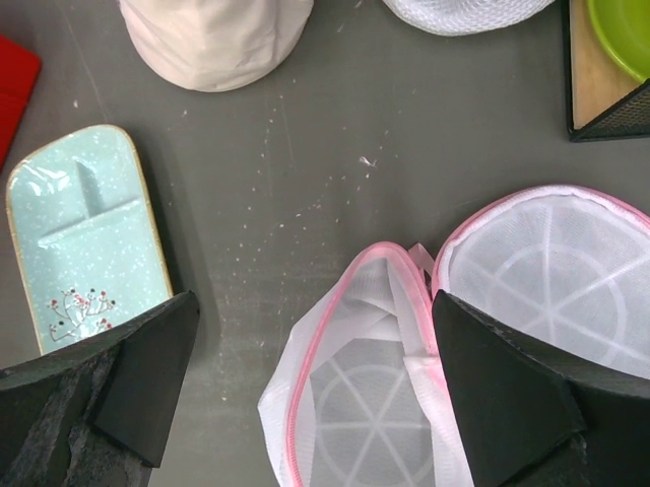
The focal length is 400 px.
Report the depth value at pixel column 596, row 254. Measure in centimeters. Approx. 25.6 cm.
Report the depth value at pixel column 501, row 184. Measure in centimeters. Approx. 27.7 cm.
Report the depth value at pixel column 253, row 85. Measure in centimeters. Approx. 31.9 cm.
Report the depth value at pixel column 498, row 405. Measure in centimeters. Approx. 9.6 cm.
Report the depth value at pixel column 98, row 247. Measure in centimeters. Approx. 34.0 cm.
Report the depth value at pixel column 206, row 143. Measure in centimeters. Approx. 32.8 cm.
